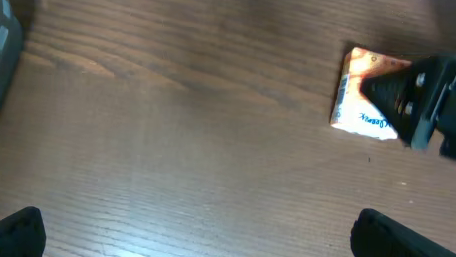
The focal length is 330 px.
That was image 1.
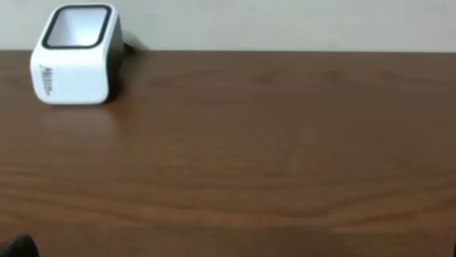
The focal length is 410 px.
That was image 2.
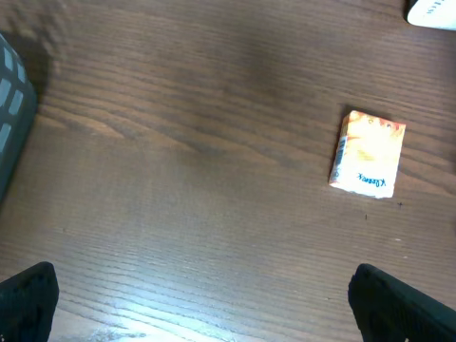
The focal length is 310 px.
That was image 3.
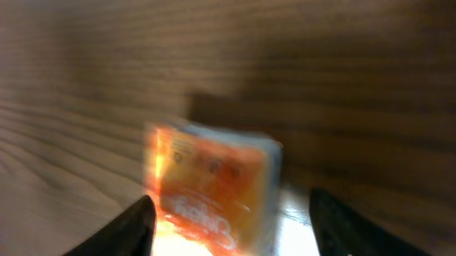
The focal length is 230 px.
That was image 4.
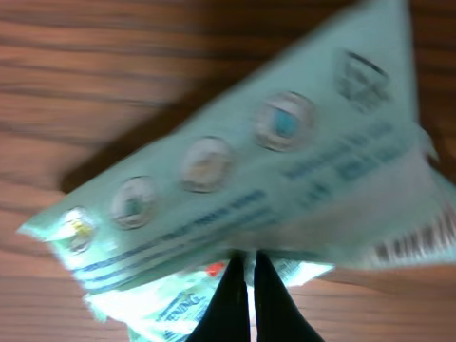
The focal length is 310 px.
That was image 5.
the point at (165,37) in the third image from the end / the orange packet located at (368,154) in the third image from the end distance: 244 mm
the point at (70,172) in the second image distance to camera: 391 mm
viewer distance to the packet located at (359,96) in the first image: 306 mm
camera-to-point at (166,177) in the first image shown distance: 309 mm
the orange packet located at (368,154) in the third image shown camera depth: 306 mm
